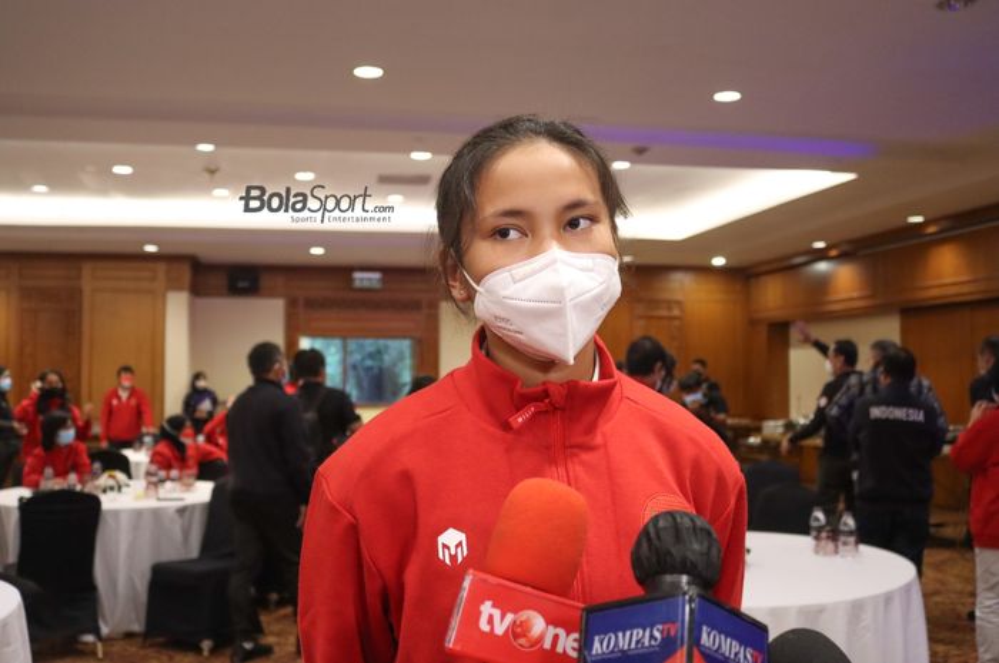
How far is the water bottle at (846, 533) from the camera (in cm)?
419.1
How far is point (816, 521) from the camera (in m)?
4.283
